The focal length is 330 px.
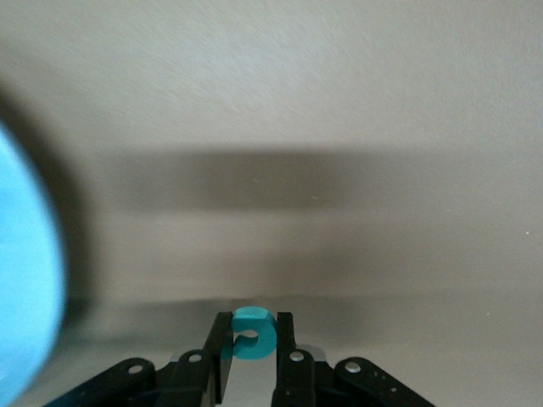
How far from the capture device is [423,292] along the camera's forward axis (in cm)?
17.2

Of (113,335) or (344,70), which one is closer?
(344,70)

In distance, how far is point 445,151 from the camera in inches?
6.02

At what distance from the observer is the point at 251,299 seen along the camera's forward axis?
16.9cm

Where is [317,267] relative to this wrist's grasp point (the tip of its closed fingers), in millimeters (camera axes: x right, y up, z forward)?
(32, 32, 2)

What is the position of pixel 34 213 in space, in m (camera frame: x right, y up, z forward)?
(-0.092, -0.002, 0.125)

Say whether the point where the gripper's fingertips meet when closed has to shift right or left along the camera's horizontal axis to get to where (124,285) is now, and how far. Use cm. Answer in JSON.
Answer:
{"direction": "left", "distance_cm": 6.4}

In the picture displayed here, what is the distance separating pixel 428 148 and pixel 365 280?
0.234 ft

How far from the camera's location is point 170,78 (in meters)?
0.140

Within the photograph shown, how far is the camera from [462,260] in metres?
0.168

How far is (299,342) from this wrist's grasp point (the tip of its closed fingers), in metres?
0.029

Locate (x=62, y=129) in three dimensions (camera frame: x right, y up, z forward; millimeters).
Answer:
(-93, 34, 143)

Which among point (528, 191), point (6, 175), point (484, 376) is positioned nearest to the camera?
point (6, 175)

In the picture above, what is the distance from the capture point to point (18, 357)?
5.85 inches

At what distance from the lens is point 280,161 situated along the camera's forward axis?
0.151 metres

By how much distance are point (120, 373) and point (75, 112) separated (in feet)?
0.354

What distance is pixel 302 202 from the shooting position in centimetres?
15.7

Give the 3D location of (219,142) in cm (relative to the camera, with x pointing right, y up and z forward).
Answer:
(-2.5, 2.9, 14.8)

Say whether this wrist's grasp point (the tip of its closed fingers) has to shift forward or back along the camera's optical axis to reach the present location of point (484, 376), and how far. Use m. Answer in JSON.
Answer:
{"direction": "forward", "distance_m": 0.024}

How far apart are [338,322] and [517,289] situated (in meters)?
0.098

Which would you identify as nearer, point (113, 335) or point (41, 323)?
point (41, 323)

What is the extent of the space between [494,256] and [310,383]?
0.422 feet

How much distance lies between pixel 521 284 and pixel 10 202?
0.250m

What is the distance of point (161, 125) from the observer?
14.5cm

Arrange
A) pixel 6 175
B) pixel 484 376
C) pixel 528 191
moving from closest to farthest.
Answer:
pixel 6 175
pixel 528 191
pixel 484 376

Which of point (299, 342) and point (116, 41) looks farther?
point (299, 342)

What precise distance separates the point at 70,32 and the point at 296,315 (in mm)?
164
